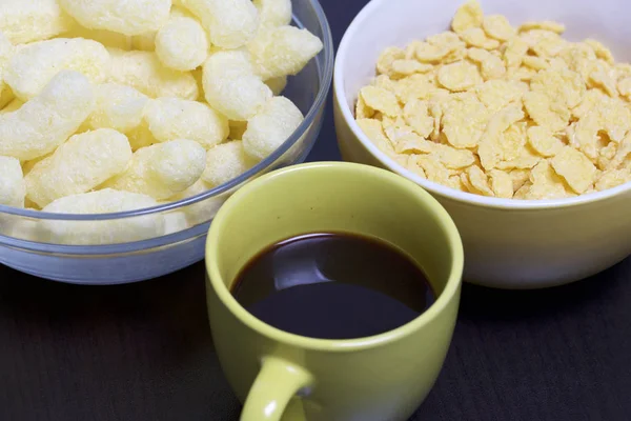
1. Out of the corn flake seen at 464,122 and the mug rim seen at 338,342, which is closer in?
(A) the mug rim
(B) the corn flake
(A) the mug rim
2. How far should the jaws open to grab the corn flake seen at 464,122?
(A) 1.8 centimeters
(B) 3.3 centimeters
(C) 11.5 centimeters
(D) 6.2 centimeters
(A) 1.8 centimeters
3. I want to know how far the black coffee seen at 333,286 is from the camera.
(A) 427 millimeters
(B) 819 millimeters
(A) 427 millimeters
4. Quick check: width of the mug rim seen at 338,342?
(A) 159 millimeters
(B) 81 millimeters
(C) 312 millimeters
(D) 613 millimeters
(B) 81 millimeters
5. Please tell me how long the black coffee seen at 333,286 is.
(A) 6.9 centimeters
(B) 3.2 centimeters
(A) 6.9 centimeters
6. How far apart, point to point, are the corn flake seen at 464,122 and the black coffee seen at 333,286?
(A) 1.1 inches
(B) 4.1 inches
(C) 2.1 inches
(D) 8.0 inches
(B) 4.1 inches
